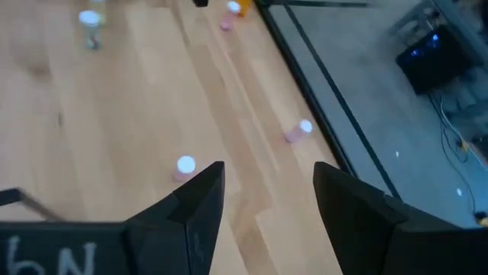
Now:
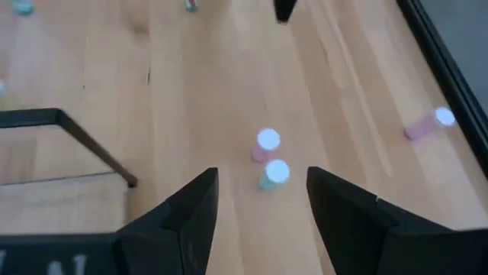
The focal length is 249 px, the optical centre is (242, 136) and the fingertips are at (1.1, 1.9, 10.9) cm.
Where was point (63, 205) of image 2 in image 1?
out of view
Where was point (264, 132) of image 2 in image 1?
[182, 159]
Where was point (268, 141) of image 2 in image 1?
[185, 167]
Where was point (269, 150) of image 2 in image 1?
[188, 173]
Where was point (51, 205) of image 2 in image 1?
out of view
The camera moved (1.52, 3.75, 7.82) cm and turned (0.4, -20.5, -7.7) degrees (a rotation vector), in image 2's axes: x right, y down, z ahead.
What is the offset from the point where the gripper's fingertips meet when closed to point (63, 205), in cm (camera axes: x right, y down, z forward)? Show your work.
Match in image 1: out of view, so can't triangulate
Depth ≈ 25.0 cm
Right of the camera ≈ -18.2 cm
Down from the camera ≈ 7.0 cm
Offset = (right, down, depth) - fingertips = (-18.2, 7.0, 25.0) - (1.1, 1.9, 10.9) = (-19.3, 5.1, 14.1) cm
Would closing now pinch that exact spot? no
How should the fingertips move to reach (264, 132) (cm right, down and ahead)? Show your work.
Match in image 1: (182, 159)
Lens distortion: small
With the camera's turn undone = (182, 159) rotated by (-0.4, 20.5, 7.7) degrees = (269, 158)
Parallax in y = 158 - 132 = 26 px
Pixels from centre = 158 - 136 = 22 px
Depth = (focal length × move down - pixels from centre × move ahead) / parallax = (249 × 3.75 - 22 × 7.82) / 26 = (933.75 - 172.04) / 26 = 761.71 / 26 = 29.3 cm
Right of the camera = (x - centre x) × depth / focal length = (264 - 242) × 29.3 / 249 = 2.6 cm
Down from the camera = (y - centre y) × depth / focal length = (132 - 136) × 29.3 / 249 = -0.5 cm
Offset = (right, down, depth) - fingertips = (2.6, -0.5, 29.3) - (1.1, 1.9, 10.9) = (1.5, -2.4, 18.4) cm
Would closing now pinch that exact spot? no
